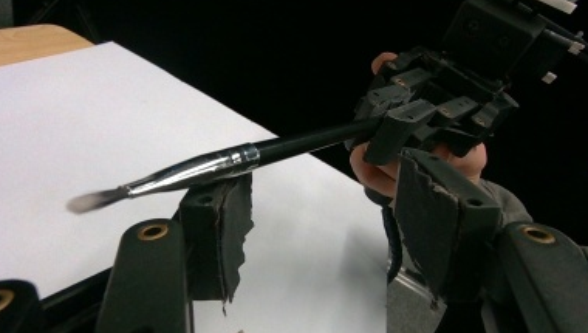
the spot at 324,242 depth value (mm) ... 392
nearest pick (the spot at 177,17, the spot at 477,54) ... spot at 477,54
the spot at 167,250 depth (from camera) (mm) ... 65
